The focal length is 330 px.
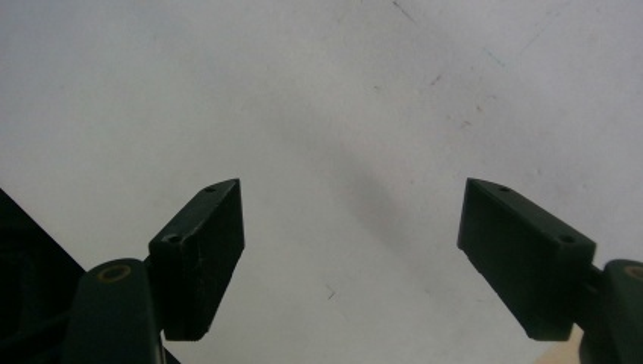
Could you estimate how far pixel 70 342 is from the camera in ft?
0.160

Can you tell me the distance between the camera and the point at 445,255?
0.175m

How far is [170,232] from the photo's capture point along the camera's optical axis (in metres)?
0.071

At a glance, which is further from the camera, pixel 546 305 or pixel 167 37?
pixel 167 37

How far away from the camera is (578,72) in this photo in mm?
160

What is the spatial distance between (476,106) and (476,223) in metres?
0.092

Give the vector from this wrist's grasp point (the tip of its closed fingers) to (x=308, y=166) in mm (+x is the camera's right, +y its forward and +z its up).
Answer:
(-16, 68, 15)

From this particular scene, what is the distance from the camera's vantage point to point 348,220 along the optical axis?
180 millimetres

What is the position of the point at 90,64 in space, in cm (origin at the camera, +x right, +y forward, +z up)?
(-13.5, 19.2, 6.9)

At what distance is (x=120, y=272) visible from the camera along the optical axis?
66 millimetres

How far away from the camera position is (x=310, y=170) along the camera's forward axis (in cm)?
18.0

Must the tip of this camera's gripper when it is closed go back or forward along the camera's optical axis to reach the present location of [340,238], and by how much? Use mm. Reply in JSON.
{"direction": "forward", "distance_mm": 69}

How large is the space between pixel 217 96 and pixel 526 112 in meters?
0.163

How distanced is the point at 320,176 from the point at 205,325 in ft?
0.377

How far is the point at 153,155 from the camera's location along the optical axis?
191mm

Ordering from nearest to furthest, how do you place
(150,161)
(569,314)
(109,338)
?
(109,338)
(569,314)
(150,161)

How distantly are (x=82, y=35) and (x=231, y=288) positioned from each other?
0.171 m

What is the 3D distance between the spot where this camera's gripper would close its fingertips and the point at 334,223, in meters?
0.070

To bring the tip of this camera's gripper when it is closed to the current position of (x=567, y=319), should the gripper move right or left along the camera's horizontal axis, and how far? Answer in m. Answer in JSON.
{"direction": "right", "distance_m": 0.044}

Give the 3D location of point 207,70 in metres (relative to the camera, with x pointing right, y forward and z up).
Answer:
(-0.063, 0.183, 0.062)

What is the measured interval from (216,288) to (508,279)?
0.073 m

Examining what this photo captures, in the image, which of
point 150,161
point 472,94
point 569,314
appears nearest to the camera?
point 569,314

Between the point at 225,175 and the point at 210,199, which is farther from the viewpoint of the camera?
the point at 225,175

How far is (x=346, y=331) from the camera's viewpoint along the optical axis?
18.5 cm

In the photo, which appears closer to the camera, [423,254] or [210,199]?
[210,199]

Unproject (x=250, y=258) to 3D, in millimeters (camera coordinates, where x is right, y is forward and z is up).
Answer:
(-40, 188, -44)

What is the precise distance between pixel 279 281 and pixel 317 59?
0.124 meters
